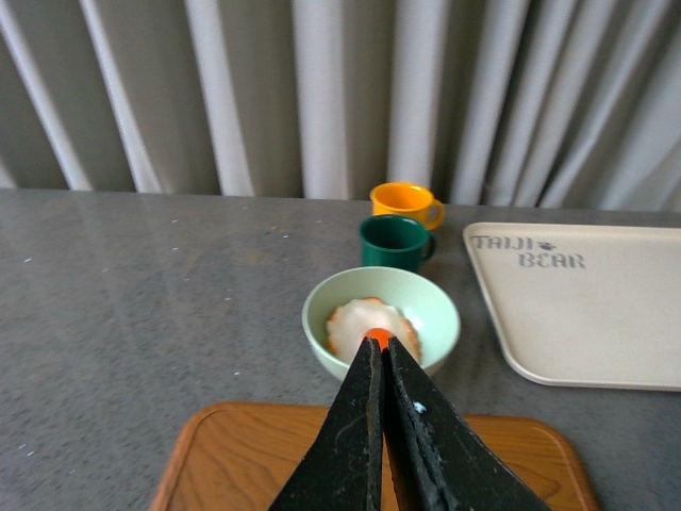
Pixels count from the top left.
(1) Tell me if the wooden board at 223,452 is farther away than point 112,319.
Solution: No
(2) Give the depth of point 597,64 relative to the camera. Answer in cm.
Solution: 52.2 centimetres
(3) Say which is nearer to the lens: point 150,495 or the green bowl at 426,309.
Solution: Point 150,495
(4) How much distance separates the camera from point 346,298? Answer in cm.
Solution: 40.3 centimetres
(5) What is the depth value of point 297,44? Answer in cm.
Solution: 52.6 centimetres
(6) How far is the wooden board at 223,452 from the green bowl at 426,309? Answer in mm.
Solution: 206 millimetres
